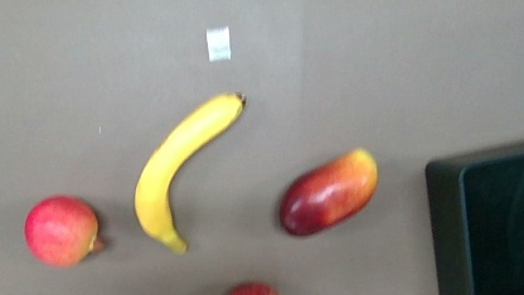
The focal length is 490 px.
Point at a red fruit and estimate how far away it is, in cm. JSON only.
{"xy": [63, 223], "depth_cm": 51.4}
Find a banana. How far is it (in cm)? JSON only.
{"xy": [208, 121], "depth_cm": 51.5}
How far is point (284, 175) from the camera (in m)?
0.561
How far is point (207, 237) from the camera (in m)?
0.578
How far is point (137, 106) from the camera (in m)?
0.546
